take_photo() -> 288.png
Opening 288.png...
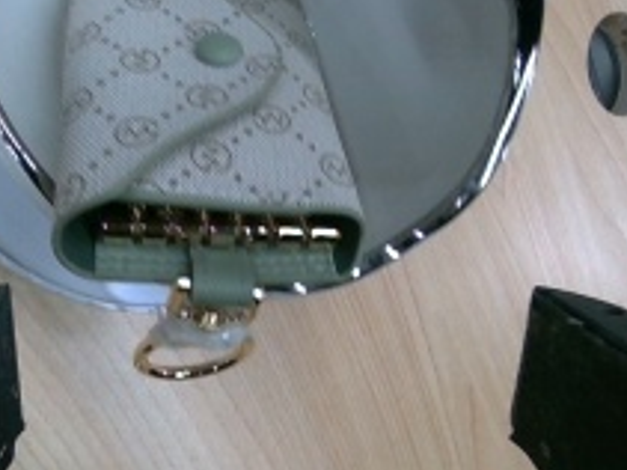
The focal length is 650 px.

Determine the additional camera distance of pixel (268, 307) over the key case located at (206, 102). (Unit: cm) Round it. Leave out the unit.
11

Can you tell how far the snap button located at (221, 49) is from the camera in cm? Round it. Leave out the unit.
14

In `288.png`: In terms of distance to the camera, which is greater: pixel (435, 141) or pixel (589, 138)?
pixel (589, 138)

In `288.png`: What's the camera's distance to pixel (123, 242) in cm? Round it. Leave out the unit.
13

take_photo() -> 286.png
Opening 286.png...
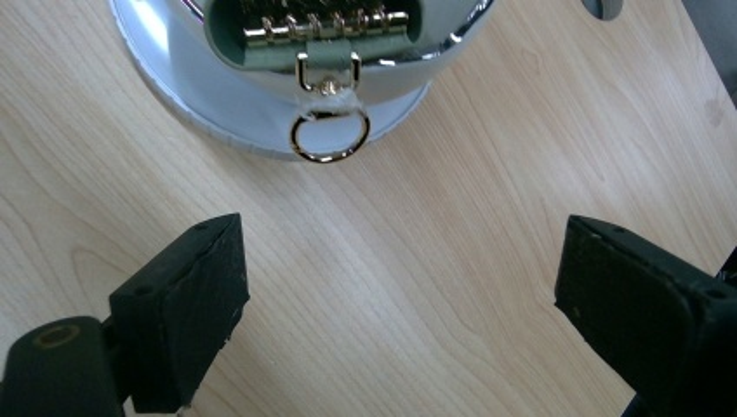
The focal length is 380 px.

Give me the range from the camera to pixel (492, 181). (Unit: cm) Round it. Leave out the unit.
24

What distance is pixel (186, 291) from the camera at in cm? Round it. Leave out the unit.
7

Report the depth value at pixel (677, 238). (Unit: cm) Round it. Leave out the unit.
30

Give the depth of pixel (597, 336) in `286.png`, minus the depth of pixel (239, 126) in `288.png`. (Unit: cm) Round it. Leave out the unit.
-5

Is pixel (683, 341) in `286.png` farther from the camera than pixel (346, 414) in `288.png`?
no

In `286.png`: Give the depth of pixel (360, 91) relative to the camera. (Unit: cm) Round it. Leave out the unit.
13

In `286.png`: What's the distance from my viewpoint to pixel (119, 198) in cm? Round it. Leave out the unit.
17

